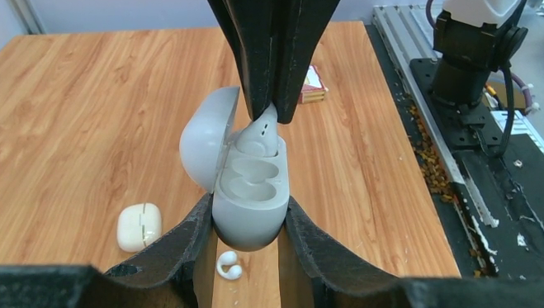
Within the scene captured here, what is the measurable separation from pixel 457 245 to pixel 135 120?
1.437ft

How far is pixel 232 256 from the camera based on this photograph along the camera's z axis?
346 mm

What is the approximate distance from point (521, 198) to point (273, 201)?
0.398m

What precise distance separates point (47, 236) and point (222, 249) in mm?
197

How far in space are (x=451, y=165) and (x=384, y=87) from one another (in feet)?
0.550

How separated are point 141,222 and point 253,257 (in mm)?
120

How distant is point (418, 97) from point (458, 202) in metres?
0.177

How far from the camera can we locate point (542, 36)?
0.644 meters

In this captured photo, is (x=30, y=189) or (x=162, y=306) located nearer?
(x=162, y=306)

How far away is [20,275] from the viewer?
1.28 inches

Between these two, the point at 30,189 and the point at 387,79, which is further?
the point at 387,79

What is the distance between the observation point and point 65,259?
357 mm

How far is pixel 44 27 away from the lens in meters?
0.754

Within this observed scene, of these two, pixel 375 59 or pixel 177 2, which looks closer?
pixel 375 59

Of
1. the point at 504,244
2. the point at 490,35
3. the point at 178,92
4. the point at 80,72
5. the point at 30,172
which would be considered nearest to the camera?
the point at 504,244

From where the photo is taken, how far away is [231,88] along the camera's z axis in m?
0.133

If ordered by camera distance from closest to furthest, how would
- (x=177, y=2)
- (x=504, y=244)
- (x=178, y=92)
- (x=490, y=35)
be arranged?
(x=504, y=244) → (x=490, y=35) → (x=178, y=92) → (x=177, y=2)

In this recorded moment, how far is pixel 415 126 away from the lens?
0.512m

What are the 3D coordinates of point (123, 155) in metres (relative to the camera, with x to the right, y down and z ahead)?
(-0.196, 0.002, 0.461)

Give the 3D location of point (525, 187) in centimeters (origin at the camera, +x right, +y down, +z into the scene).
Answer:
(28.2, 3.8, 40.9)

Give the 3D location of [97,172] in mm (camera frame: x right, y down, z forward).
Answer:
(-221, 24, 441)

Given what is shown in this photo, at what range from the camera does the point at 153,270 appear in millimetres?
73

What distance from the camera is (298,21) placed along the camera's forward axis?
0.347 feet
